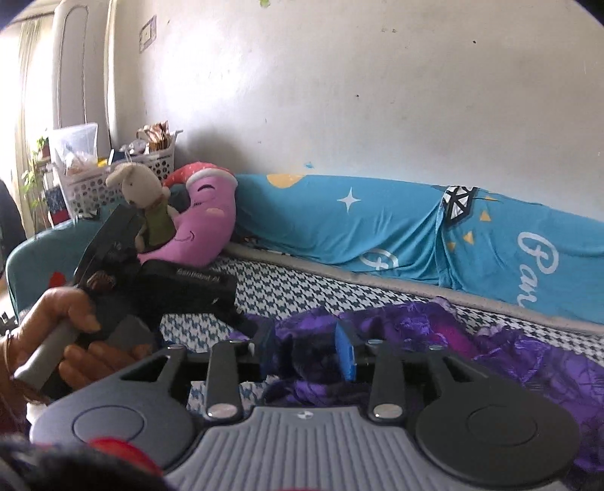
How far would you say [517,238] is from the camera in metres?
0.36

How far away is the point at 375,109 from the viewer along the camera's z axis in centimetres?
51.1

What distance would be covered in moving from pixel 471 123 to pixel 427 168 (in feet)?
0.43

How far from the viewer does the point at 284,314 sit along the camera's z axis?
44.6cm

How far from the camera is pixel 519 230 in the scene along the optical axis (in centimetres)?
35.6

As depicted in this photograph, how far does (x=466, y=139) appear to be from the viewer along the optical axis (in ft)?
1.41

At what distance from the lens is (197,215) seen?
0.57m

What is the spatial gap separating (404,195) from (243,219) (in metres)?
0.39

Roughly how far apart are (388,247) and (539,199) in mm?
320

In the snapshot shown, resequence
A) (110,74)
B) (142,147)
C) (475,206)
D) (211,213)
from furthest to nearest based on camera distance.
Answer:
1. (110,74)
2. (142,147)
3. (211,213)
4. (475,206)

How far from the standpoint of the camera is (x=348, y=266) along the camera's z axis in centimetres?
54.0

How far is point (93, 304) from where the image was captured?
0.17 m

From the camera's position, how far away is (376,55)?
0.45 metres

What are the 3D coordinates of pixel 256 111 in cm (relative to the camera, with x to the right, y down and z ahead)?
(-12.8, -40.3, 67.9)

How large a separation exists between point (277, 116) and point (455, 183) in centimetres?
45.5

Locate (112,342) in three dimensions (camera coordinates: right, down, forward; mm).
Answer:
(-151, 63, 178)

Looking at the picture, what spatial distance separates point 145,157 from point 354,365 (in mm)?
839

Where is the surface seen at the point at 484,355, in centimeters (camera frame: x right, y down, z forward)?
(21.4, 11.1, 27.2)

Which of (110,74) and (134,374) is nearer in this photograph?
(134,374)

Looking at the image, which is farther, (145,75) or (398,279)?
(145,75)

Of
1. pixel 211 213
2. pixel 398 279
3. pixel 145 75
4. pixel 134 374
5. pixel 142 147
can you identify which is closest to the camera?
pixel 134 374

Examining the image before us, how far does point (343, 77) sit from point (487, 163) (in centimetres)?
34.9

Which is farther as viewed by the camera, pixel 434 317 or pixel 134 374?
pixel 434 317
